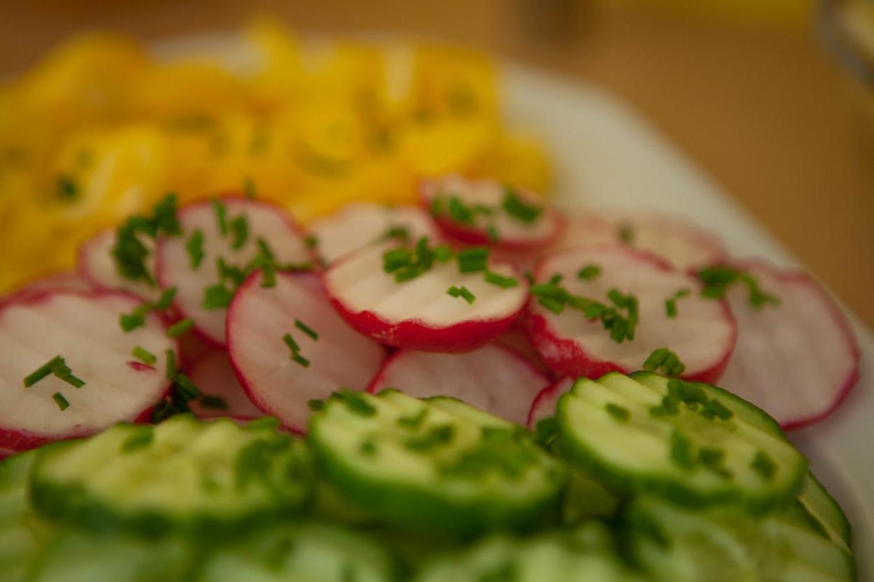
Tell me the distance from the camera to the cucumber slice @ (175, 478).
17 cm.

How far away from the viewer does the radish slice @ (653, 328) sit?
Approximately 22 cm.

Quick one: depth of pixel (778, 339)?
Maybe 24 cm.

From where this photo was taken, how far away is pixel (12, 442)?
It's 20 cm away.

